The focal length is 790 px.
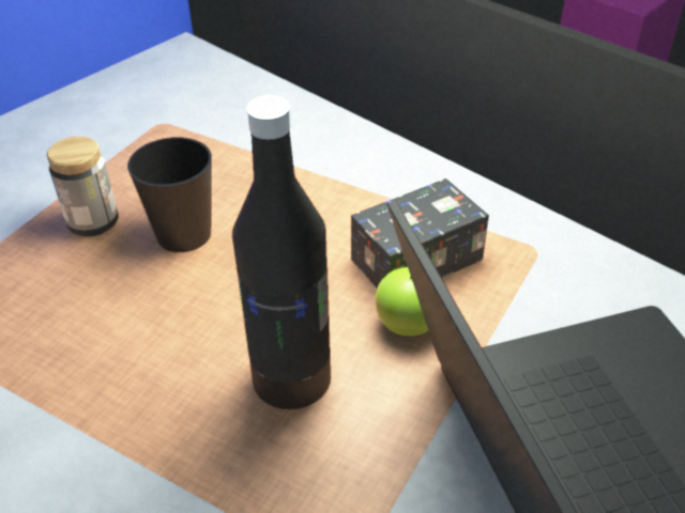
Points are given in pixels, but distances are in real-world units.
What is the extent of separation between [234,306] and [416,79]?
0.518 meters

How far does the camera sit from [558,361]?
75.7 cm

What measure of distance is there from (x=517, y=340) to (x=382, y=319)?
5.22 inches

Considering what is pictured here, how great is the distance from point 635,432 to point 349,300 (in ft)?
0.994

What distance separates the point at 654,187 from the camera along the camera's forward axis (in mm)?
991

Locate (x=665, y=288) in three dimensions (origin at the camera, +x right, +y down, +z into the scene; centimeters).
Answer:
(34.0, 3.3, 84.5)

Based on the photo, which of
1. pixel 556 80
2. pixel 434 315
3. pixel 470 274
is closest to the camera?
pixel 434 315

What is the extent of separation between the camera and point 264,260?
1.994ft

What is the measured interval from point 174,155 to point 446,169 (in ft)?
1.116

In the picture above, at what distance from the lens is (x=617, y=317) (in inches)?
31.40

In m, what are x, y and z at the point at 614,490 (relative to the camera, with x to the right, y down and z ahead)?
(0.223, 0.192, 0.657)

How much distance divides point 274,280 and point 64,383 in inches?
10.84

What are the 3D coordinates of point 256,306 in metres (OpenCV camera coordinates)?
(-0.071, 0.041, 0.648)

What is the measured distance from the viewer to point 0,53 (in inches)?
42.14

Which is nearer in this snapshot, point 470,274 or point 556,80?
point 470,274

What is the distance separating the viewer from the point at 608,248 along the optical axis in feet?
2.926

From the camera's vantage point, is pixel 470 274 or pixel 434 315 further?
pixel 470 274

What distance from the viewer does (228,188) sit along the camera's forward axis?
98.1cm

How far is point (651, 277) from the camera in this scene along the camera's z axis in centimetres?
85.7

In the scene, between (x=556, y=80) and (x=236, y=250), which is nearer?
(x=236, y=250)

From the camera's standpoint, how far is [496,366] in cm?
75.4

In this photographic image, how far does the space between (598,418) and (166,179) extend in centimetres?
52.4

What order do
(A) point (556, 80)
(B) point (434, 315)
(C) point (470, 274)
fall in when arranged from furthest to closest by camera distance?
(A) point (556, 80), (C) point (470, 274), (B) point (434, 315)
